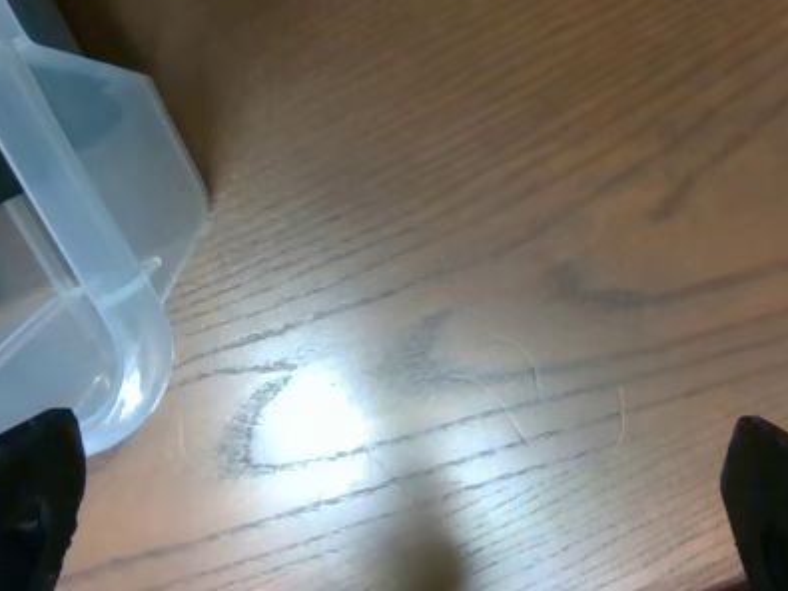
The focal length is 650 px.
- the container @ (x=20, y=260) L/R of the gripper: Left
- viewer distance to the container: 27.2 centimeters
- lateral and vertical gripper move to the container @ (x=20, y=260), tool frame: 16.2 centimeters to the left, 5.4 centimeters down
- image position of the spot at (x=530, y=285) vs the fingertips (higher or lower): Higher
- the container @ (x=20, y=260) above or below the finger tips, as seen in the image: Above
